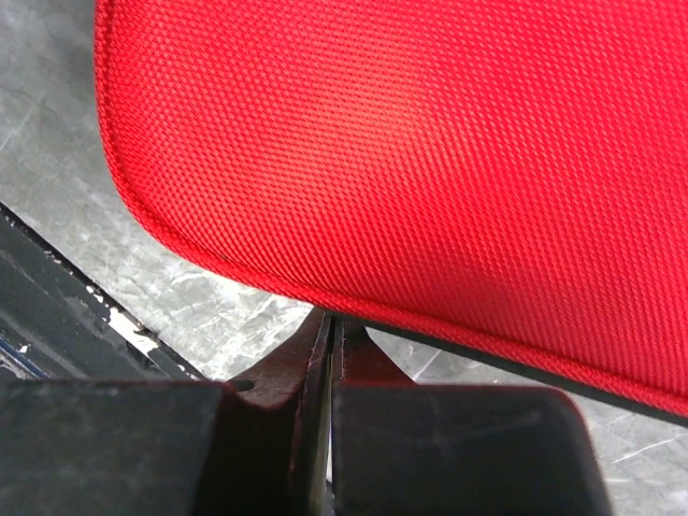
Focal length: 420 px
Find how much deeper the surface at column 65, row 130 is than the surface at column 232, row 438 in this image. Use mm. 161 mm
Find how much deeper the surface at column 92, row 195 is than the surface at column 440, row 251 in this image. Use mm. 100 mm
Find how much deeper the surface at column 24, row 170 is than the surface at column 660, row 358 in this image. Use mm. 94 mm
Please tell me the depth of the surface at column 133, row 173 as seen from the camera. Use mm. 107 mm
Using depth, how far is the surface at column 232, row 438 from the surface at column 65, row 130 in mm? 217 mm
